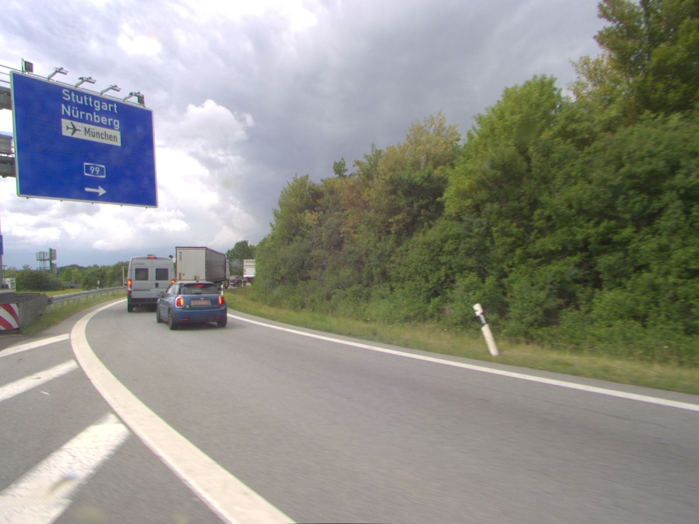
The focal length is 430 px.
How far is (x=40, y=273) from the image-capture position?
60.6 metres

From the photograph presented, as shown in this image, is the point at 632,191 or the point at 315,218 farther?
the point at 315,218

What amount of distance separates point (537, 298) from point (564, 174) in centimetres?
313

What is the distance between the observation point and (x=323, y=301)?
2008cm

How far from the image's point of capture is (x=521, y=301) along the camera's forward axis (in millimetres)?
11063

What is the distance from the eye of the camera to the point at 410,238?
720 inches

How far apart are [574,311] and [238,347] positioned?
25.6ft

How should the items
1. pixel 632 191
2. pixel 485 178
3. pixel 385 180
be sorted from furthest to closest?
pixel 385 180 → pixel 485 178 → pixel 632 191

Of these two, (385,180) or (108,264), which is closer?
(385,180)

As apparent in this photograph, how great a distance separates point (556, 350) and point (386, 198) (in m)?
11.0

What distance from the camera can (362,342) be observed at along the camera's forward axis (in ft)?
34.1

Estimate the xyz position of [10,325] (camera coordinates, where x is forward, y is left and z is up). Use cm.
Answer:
(1122, 912, -164)

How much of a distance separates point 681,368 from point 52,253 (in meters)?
82.9

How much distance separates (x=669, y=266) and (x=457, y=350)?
4744mm

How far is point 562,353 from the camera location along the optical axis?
8572 mm

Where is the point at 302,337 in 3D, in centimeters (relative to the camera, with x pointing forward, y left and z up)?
(1116, 125, -189)

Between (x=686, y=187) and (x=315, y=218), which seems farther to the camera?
(x=315, y=218)

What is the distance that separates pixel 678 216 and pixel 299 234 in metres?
23.5

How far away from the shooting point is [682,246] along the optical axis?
9.02 metres

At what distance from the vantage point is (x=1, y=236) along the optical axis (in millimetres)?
19324

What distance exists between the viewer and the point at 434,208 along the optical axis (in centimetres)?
1723

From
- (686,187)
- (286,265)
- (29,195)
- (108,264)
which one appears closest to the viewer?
(686,187)

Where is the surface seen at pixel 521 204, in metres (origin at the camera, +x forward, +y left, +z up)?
(11.89, -4.69, 1.50)
